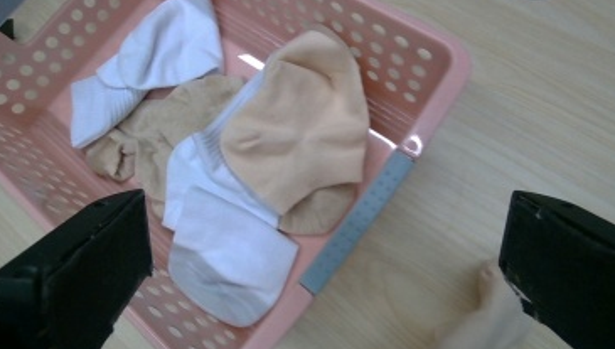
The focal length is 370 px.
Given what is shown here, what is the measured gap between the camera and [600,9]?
27.5cm

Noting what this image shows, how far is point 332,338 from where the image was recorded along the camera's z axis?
0.236 meters

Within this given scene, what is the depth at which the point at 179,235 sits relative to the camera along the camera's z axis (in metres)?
0.243

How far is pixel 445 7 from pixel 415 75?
0.345ft

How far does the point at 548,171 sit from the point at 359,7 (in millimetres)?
165

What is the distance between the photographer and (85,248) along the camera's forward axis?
0.062m

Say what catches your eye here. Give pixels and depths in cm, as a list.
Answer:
- peach sock [299,132]: 24.5 cm

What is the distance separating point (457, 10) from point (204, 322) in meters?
0.289

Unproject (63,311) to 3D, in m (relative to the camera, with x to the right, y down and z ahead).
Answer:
(-0.039, 0.022, 0.057)

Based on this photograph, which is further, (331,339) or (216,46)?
(216,46)

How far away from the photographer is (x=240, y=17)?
308 millimetres

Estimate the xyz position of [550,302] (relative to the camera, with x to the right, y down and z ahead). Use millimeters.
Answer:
(49, 26, 75)

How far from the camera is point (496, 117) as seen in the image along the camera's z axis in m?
0.263

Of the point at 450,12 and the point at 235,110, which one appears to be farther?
the point at 450,12

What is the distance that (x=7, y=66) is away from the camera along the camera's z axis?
26.8 cm

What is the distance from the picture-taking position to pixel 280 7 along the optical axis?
261mm

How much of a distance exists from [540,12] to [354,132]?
0.176 m

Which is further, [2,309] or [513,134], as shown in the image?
[513,134]
